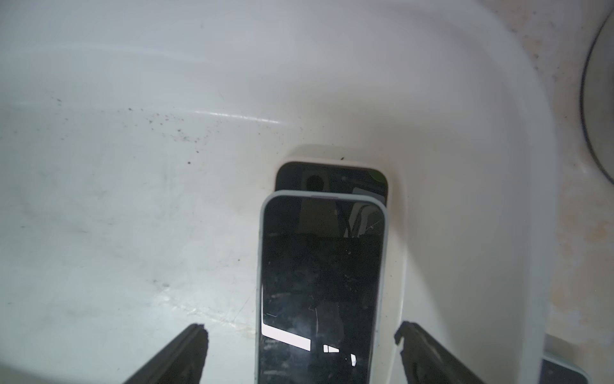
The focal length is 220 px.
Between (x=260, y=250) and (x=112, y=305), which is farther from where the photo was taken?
(x=112, y=305)

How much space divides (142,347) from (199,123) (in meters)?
0.161

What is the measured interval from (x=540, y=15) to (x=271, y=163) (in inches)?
7.12

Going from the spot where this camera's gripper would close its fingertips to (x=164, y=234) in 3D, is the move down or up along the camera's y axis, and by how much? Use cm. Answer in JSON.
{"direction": "up", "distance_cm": 2.9}

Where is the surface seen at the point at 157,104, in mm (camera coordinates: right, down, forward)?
(-93, -57, 137)

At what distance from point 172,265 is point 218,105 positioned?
10.8 cm

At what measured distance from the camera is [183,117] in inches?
5.40

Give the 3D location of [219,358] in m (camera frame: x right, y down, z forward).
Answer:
(-0.063, 0.110, 0.160)

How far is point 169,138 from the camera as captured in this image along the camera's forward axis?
0.140 meters

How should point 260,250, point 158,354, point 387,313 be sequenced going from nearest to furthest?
point 158,354, point 260,250, point 387,313

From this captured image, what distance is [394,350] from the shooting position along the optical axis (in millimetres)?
151

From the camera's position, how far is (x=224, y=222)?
0.147m

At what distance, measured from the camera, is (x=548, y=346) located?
14.9cm

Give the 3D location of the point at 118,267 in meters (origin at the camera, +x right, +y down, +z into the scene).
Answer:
(-0.133, 0.045, 0.155)

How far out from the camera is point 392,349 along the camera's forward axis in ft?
0.496

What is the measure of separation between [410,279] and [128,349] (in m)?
0.214

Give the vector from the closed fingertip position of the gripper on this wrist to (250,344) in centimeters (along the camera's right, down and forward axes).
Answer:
(-3.9, 4.7, 6.2)

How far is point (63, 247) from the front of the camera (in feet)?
0.507

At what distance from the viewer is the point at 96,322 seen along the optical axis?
16.1cm

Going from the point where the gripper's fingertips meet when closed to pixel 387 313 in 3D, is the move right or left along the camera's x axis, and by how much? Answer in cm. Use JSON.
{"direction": "right", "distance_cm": 5.8}

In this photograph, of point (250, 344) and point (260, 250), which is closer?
point (260, 250)

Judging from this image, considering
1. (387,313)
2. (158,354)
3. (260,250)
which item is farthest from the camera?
(387,313)

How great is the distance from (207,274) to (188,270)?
0.014 metres

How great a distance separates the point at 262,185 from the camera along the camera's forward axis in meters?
0.142

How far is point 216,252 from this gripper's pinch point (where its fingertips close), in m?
0.084

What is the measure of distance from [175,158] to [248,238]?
0.227ft
